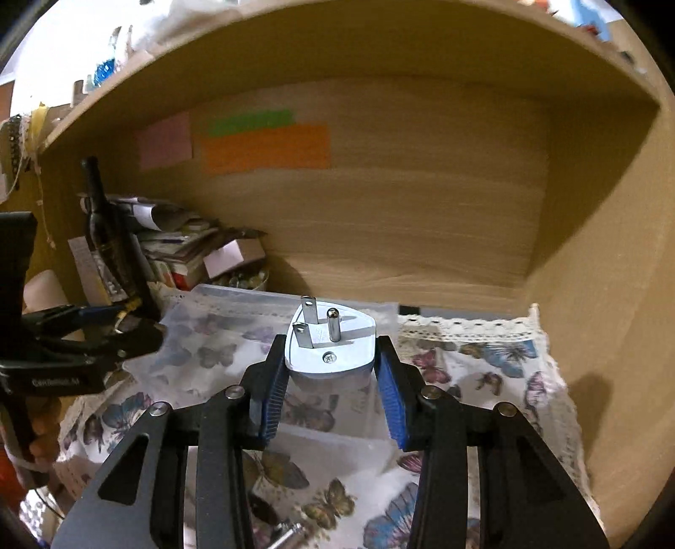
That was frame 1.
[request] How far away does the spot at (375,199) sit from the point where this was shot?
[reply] 14 inches
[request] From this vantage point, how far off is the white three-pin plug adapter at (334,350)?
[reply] 4 inches
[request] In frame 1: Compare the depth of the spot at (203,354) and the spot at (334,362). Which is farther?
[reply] the spot at (203,354)
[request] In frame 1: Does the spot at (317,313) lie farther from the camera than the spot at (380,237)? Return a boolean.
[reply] false
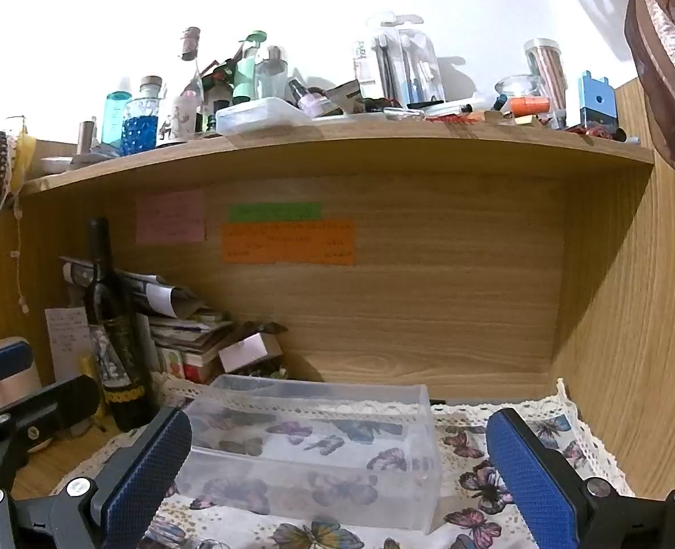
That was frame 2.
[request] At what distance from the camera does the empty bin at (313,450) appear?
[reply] 15 inches
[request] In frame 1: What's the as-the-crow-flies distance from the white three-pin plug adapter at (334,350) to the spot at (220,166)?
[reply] 15 inches
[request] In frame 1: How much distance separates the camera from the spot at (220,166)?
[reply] 14 inches
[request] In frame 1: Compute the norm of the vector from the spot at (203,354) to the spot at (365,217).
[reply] 12 inches
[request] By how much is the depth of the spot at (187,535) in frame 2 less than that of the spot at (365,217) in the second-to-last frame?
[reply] 5 inches
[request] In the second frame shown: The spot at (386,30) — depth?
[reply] 16 inches
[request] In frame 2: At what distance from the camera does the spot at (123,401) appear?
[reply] 15 inches
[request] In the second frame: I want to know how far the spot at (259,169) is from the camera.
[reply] 16 inches
